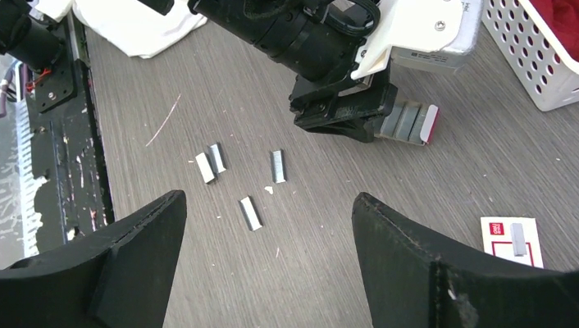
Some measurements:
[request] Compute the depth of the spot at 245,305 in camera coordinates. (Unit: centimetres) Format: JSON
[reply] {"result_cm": 34.3}
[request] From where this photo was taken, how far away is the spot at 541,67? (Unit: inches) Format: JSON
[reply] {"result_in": 11.4}
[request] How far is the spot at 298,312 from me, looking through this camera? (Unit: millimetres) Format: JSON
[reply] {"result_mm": 328}
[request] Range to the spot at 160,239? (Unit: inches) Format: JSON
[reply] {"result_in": 4.6}
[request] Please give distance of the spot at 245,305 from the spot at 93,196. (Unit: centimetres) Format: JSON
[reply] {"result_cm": 24.5}
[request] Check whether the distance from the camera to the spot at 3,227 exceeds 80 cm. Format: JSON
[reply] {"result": false}
